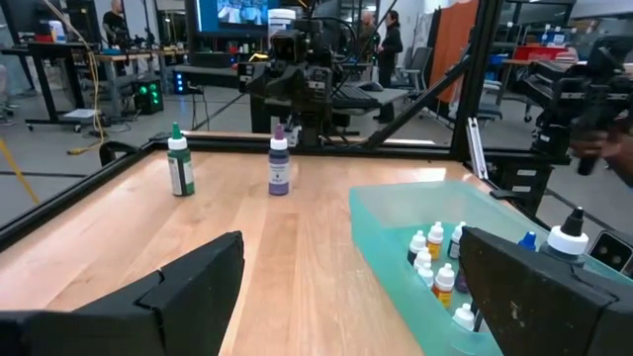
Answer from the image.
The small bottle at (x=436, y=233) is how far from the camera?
39.2 centimetres.
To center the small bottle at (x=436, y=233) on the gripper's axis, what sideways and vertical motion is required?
Right: 13.3 centimetres, down: 14.0 centimetres.
